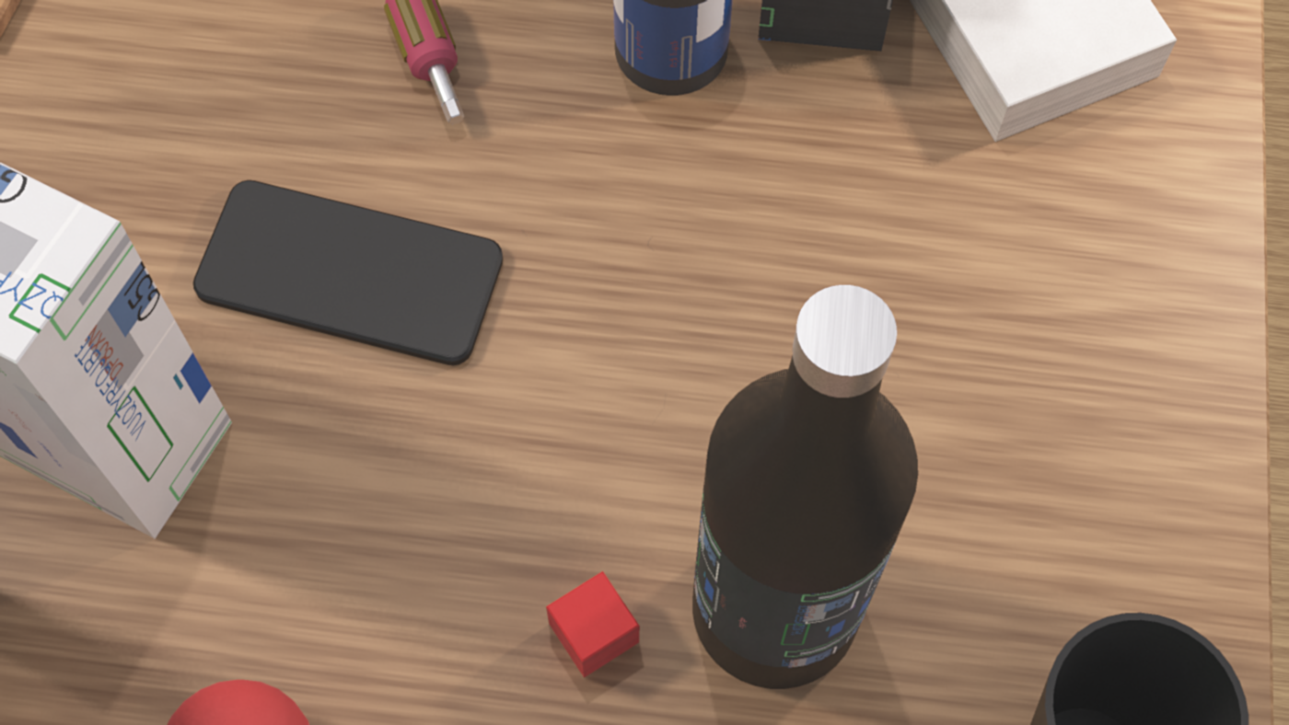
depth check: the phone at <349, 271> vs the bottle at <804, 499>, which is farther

The phone is further away.

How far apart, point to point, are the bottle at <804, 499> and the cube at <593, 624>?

20 centimetres

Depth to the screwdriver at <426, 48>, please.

Roughly 90 centimetres from the viewpoint.

